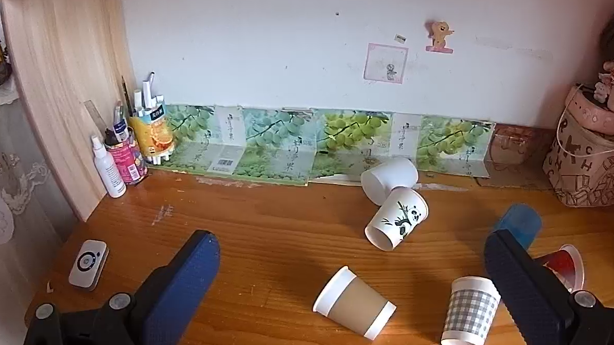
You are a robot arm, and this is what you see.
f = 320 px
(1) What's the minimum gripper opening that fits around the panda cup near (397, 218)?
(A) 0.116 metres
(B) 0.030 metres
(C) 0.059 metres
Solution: (C) 0.059 metres
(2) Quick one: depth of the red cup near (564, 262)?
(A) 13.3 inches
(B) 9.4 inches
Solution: (A) 13.3 inches
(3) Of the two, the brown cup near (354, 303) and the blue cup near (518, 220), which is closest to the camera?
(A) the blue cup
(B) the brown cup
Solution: (B) the brown cup
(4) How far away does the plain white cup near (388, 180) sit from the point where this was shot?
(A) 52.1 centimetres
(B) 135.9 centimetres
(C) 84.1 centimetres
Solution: (A) 52.1 centimetres
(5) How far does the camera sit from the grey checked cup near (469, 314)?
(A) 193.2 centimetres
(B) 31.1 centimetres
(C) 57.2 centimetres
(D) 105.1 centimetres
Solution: (B) 31.1 centimetres
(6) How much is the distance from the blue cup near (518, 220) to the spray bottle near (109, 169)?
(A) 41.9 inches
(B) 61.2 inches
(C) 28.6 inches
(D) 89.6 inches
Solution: (C) 28.6 inches
